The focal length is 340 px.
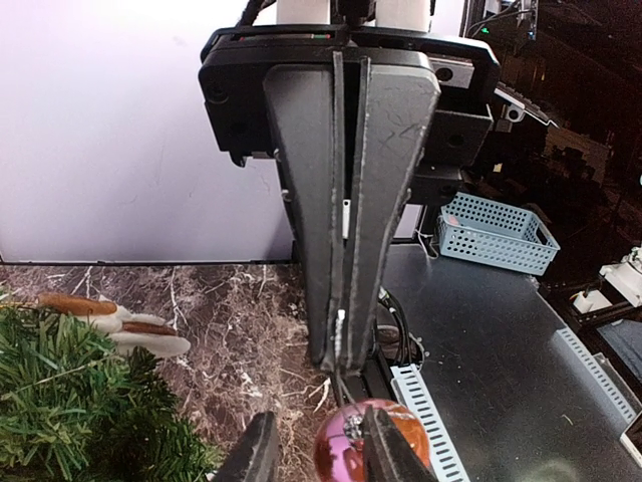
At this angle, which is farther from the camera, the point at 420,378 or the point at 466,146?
the point at 420,378

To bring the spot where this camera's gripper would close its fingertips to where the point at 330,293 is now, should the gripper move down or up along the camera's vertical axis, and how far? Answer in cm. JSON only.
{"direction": "up", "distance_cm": 4.3}

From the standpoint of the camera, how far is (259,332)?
0.491 m

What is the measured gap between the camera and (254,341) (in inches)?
18.66

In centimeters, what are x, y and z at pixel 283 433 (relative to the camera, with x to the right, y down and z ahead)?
(-3.4, 22.0, 35.6)

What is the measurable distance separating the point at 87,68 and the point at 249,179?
0.366m

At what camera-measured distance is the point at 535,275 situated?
2.246ft

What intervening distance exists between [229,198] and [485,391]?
0.546 m

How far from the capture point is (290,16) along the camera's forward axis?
0.100 meters

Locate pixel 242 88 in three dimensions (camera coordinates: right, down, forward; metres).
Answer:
(-0.021, -0.047, 0.097)

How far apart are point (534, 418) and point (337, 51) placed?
51.8cm

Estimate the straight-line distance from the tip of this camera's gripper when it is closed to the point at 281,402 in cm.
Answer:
33.6

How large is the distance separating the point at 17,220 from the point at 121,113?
1.157 ft

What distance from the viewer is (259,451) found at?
0.073 metres

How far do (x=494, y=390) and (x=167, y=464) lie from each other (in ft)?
1.431

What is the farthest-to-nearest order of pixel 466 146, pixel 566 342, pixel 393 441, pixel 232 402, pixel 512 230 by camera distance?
pixel 512 230 > pixel 566 342 > pixel 232 402 > pixel 466 146 > pixel 393 441

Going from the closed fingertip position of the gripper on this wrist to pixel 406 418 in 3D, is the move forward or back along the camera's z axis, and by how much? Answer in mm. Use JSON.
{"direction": "forward", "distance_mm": 29}

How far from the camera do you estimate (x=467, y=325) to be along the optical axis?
1.763 feet

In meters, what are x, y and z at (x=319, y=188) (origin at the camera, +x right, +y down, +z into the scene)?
(0.002, -0.013, 0.079)

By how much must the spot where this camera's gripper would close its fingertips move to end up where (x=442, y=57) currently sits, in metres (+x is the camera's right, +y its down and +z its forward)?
(0.040, -0.114, 0.003)

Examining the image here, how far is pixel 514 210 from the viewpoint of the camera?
2.635 feet

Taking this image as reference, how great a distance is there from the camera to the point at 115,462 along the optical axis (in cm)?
16.0

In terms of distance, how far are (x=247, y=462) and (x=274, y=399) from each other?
36.3 cm

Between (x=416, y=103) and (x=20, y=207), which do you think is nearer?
(x=416, y=103)

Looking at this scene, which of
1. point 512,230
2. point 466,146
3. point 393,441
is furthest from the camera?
point 512,230

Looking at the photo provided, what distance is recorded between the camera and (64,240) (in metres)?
0.600

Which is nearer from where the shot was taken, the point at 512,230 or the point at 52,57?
the point at 52,57
